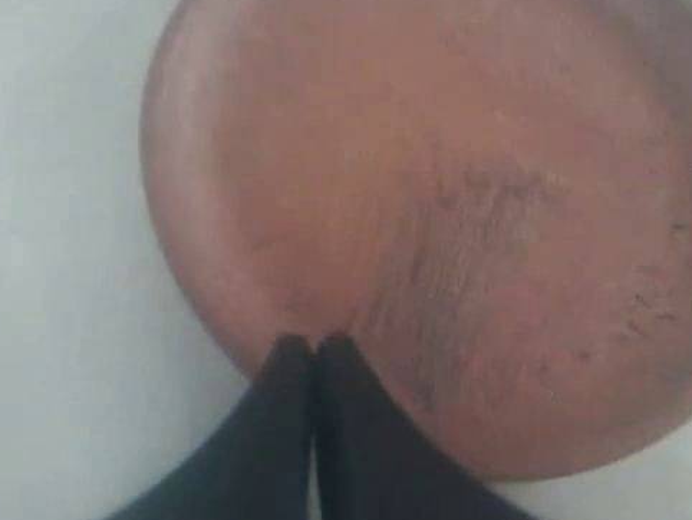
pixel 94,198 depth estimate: 18.5 cm
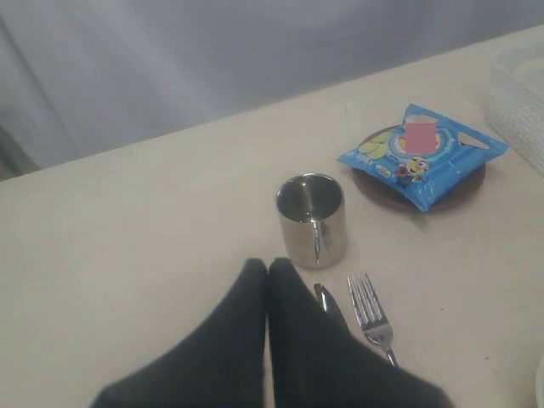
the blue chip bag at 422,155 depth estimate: 46.2 cm
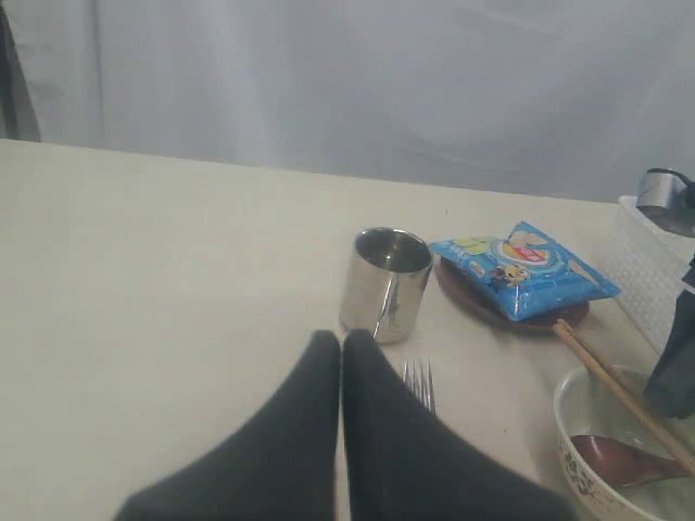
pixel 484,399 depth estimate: 43.1 cm
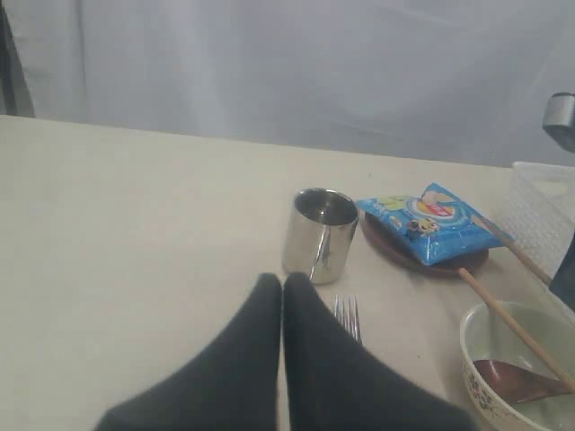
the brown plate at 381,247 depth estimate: 52.5 cm
